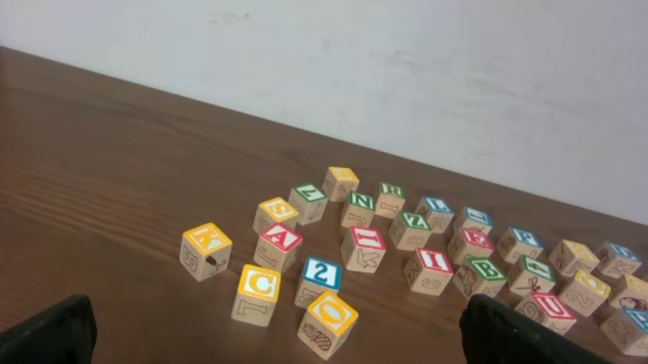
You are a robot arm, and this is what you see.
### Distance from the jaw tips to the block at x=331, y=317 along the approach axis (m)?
0.130 m

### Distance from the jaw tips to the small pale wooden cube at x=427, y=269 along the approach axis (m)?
0.203 m

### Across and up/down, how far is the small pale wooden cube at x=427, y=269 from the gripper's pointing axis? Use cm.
13.8 cm right, then 14.9 cm down

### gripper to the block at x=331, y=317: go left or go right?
right

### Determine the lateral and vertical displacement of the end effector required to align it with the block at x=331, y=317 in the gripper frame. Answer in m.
0.041 m right, then 0.133 m down

